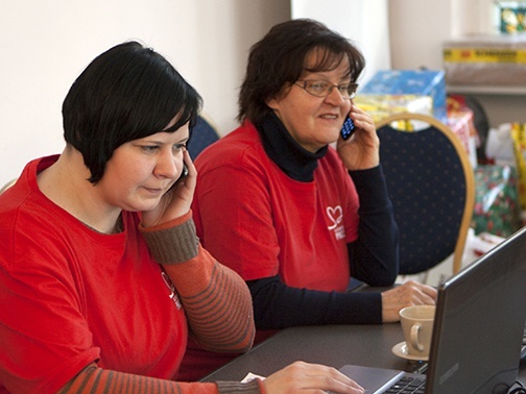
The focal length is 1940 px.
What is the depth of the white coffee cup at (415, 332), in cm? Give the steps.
Opposite edges: (421, 305), (421, 358)
True span ~ 7.9 cm
Span in the image = 358 - 305 = 53 px
Distance from the camera = focal length * true span / span in the image = 1940 * 7.9 / 53 = 289.2 cm
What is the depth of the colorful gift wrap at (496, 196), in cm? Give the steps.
Opposite edges: (496, 165), (496, 235)
True span ~ 18.1 cm
Span in the image = 235 - 165 = 70 px
Distance from the camera = focal length * true span / span in the image = 1940 * 18.1 / 70 = 501.6 cm
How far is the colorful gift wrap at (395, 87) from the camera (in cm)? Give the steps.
Opposite edges: (359, 89), (446, 117)
True span ~ 23.3 cm
Span in the image = sqrt((446 - 359)**2 + (117 - 89)**2) = 91 px
Distance from the camera = focal length * true span / span in the image = 1940 * 23.3 / 91 = 496.7 cm
